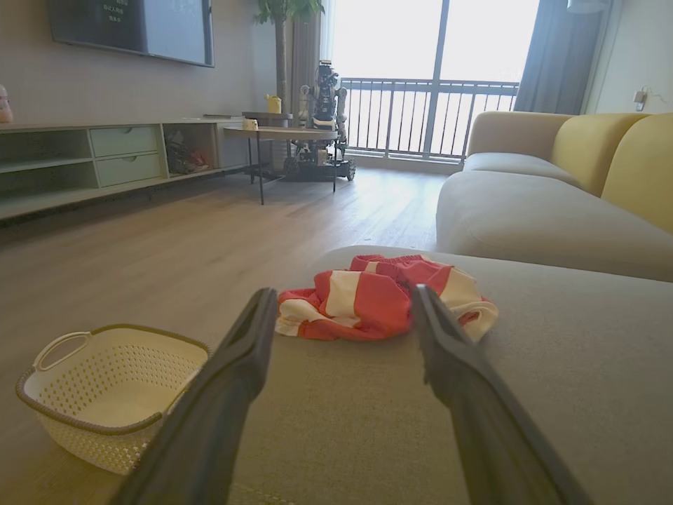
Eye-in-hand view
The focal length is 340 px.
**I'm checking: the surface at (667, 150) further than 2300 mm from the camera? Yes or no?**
no

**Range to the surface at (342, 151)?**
333.5 cm

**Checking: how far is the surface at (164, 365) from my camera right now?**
72.2 cm

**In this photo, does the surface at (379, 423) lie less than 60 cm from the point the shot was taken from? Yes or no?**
yes

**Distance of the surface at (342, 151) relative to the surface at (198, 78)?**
135.2 cm

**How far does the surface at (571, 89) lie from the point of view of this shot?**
325.0 cm

